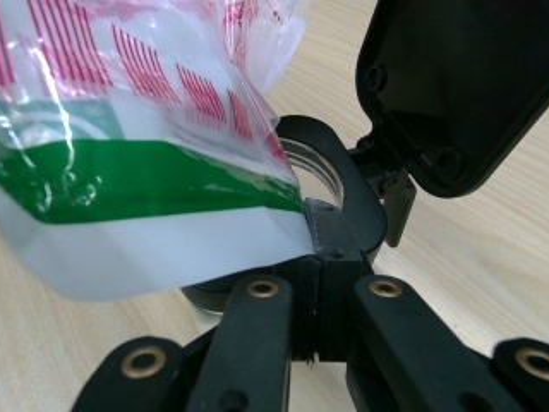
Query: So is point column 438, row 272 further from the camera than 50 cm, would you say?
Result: No
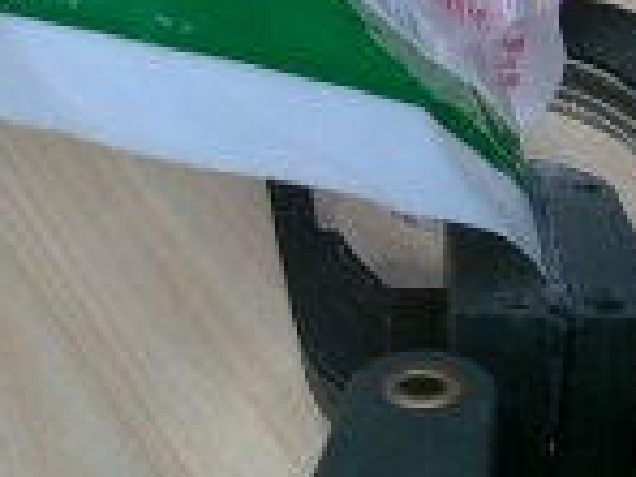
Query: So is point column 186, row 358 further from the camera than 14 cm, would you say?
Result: Yes
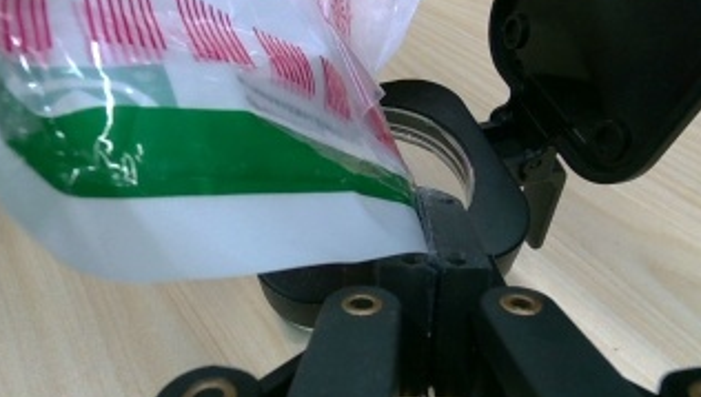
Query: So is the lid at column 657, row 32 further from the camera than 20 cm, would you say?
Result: No
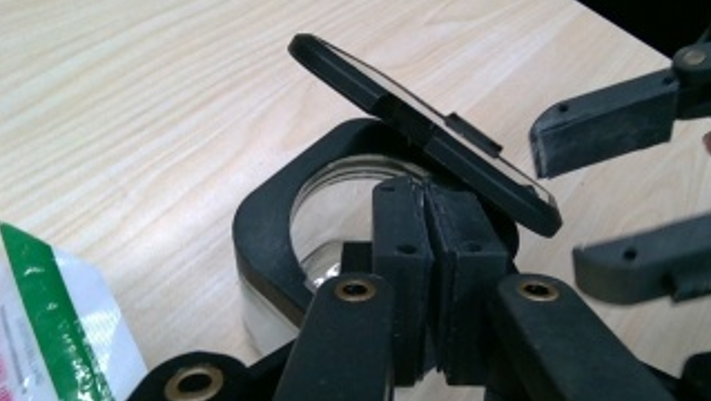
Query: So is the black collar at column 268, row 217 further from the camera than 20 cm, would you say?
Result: No
